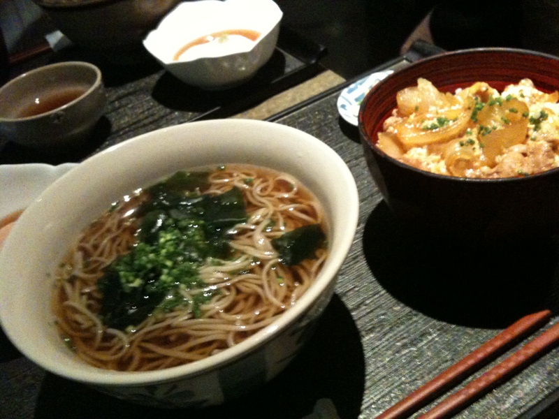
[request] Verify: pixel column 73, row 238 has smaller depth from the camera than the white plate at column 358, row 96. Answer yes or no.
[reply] yes
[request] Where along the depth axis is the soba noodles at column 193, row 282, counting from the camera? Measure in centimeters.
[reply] 36.8 cm or so.
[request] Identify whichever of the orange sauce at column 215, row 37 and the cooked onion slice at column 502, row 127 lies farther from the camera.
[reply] The orange sauce is the more distant one.
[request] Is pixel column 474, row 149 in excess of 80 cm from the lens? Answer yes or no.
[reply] no
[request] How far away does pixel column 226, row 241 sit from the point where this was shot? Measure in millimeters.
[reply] 388 mm from the camera.
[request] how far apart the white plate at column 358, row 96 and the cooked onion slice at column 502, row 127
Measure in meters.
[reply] About 0.159 m.
